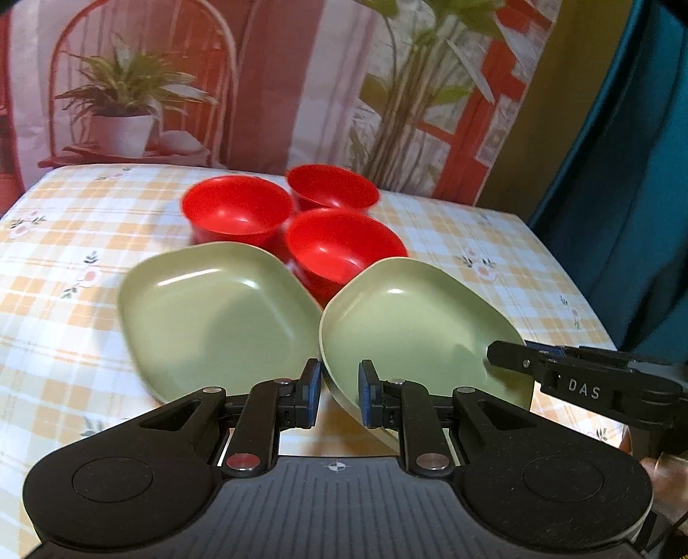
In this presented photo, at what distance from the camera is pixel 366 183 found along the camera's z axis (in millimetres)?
412

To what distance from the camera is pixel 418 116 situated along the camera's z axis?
1.649ft

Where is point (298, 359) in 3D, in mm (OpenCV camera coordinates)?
(-30, 54, 246)

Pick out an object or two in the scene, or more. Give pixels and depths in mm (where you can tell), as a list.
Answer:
- dark blue curtain (637, 172)
- green plate (422, 327): 223 mm
- printed backdrop (301, 86): 460 mm

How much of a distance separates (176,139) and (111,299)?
0.391 metres

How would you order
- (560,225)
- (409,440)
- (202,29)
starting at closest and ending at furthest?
1. (409,440)
2. (202,29)
3. (560,225)

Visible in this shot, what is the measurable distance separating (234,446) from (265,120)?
1.832 ft

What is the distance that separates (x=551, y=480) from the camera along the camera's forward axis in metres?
0.045

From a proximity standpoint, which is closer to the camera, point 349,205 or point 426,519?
point 426,519

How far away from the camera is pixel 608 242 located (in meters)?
0.419

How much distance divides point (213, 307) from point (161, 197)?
0.223 meters

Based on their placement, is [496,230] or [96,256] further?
[496,230]

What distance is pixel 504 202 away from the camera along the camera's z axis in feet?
2.179

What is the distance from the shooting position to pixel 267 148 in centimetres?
54.0

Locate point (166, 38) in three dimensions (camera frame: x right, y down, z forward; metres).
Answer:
(-0.284, -0.418, 0.351)

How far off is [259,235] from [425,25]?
453 mm

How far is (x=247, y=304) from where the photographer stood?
272 mm

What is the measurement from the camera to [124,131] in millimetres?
454
